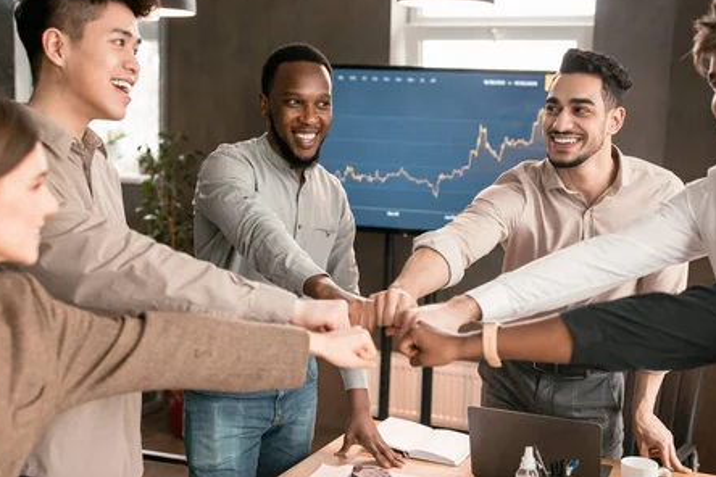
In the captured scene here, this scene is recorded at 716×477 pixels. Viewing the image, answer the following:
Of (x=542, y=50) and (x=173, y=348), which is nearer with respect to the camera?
(x=173, y=348)

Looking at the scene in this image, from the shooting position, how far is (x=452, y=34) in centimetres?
499

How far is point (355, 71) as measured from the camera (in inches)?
179

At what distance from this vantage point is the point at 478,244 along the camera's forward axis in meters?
2.63

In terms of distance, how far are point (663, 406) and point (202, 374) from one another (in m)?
2.19

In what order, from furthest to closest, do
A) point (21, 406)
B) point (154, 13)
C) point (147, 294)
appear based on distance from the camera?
point (154, 13)
point (147, 294)
point (21, 406)

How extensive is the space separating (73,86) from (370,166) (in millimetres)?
2664

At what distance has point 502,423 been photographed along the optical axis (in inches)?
83.7

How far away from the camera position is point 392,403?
493cm

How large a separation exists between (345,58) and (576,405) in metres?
2.91

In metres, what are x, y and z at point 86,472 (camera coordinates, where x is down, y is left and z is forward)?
(0.44, 0.51, 1.71)

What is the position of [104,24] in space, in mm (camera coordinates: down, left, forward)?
(-470, 559, 2031)

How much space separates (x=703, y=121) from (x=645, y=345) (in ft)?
9.45

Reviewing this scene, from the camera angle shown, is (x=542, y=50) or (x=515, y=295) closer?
(x=515, y=295)

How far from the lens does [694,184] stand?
89.6 inches

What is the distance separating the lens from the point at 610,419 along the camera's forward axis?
2487mm

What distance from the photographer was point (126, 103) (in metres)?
2.12

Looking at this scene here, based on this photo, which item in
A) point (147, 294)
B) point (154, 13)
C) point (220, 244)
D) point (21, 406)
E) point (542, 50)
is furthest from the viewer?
point (542, 50)

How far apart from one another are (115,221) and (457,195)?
2613 mm

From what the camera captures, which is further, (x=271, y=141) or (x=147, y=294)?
(x=271, y=141)

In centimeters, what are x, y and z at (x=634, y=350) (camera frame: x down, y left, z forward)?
(21, -51, 170)

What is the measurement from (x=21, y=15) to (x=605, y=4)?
3.07 metres

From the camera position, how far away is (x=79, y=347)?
153 cm
